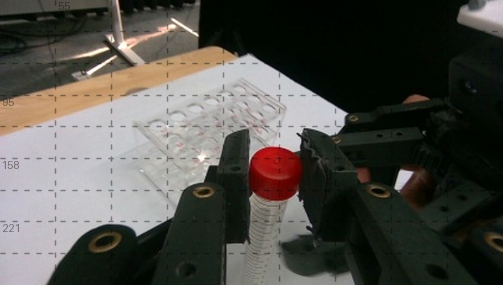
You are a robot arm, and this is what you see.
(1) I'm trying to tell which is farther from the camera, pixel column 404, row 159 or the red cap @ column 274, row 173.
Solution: Pixel column 404, row 159.
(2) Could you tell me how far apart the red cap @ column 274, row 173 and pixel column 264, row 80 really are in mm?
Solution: About 421 mm.
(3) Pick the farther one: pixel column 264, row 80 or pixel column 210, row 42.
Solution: Pixel column 210, row 42.
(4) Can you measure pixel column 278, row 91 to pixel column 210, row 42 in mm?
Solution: About 1142 mm.
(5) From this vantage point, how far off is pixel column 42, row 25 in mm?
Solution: About 1633 mm.
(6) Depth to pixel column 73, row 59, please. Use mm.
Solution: About 1445 mm.
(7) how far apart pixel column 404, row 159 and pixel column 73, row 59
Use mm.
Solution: About 1766 mm.
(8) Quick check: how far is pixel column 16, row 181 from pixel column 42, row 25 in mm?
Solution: About 1931 mm.
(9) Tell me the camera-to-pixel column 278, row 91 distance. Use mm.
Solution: About 472 mm.
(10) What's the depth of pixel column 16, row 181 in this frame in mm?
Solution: About 256 mm.
